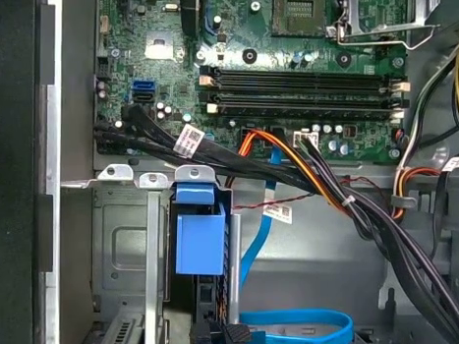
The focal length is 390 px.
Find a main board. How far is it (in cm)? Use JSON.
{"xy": [230, 56], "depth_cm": 30.8}
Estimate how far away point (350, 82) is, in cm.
30.3
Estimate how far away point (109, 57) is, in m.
0.301
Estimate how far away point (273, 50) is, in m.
0.308
